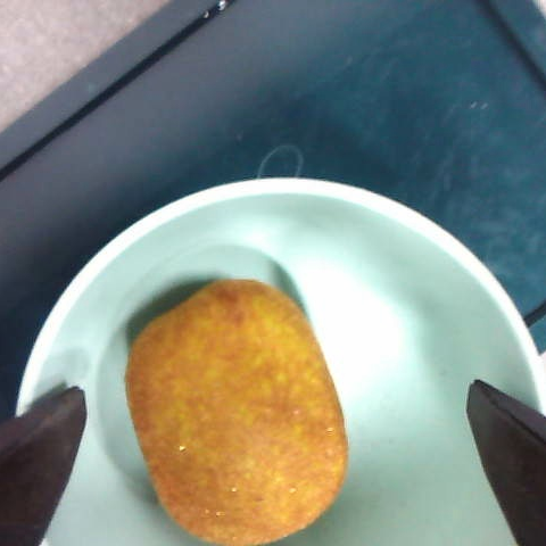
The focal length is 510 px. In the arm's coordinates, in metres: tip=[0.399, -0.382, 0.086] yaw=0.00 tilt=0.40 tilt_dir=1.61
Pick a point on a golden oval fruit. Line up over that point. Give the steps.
Golden oval fruit: at (238, 413)
Spot straight below the gripper: (283, 390)
Error right in the image ≈ -0.011 m
Error up in the image ≈ -0.005 m
Image right, in the arm's axes = (cos(yaw), sin(yaw)) = (cos(0.00), sin(0.00)) = (1.000, 0.000)
Image up, in the arm's axes = (-sin(yaw), cos(yaw)) = (0.000, 1.000)
Move = error right × image right + error up × image up = -0.011 × (1.000, 0.000) + (-0.005) × (0.000, 1.000) = (-0.011, -0.005) m
Target = tip + move = (0.399, -0.382) + (-0.011, -0.005) = (0.388, -0.387) m
Length of the move = √((-0.011)² + (-0.005)²) = 0.012 m
Lined up to begin with (within 0.02 m)? 0.012 < 0.02, so yes
